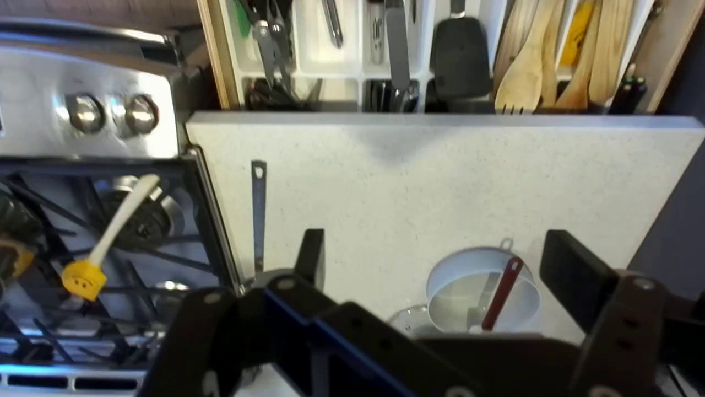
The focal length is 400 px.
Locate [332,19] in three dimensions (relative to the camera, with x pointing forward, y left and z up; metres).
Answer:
(0.642, 0.037, 0.287)

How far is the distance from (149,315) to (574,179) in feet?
2.567

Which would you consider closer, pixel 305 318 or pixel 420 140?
pixel 305 318

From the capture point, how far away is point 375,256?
66.1cm

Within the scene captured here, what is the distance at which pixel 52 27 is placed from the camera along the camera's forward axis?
71.5 centimetres

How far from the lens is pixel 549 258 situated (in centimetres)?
15.5

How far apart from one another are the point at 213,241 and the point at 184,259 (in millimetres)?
84

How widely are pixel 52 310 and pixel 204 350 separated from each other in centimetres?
92.7

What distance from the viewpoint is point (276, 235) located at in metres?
0.643

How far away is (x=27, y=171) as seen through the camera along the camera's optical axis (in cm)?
63.4

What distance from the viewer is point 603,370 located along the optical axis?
0.244 feet

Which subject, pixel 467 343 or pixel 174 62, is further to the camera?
pixel 174 62

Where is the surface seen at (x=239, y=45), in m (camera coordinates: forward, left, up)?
(0.688, 0.198, 0.264)

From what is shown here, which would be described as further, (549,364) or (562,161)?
(562,161)

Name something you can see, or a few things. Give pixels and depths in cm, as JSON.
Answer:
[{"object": "dark red-brown handle", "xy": [502, 295], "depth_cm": 60.4}, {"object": "grey bowl", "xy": [449, 272], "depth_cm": 62.8}]

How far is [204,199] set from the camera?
0.598 metres

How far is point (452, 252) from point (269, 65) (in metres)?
0.441

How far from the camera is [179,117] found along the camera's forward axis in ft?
1.958
